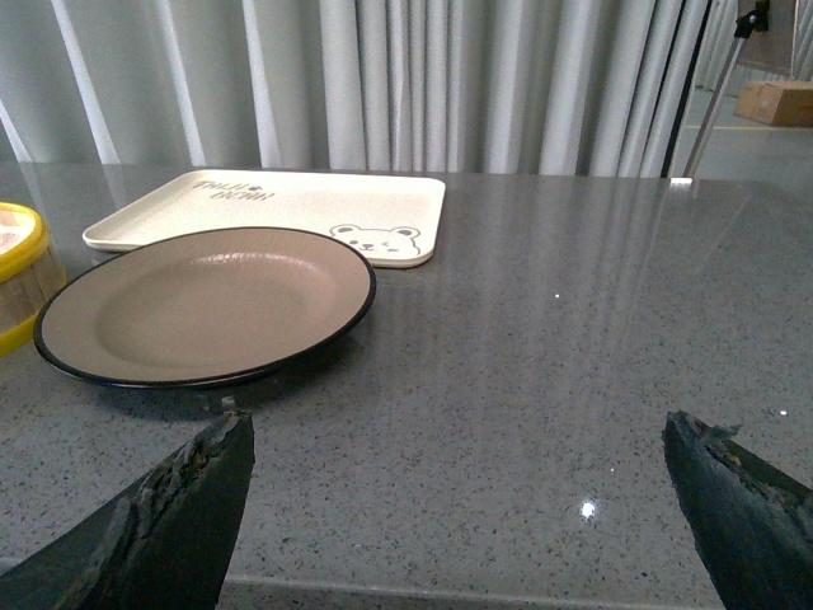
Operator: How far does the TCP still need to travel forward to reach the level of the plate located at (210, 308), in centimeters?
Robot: approximately 26.1 cm
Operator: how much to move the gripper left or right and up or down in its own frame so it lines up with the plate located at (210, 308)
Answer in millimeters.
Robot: 160 mm to the left / 122 mm down
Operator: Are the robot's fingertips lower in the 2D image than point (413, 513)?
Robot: no
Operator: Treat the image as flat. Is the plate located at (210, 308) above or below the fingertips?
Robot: above
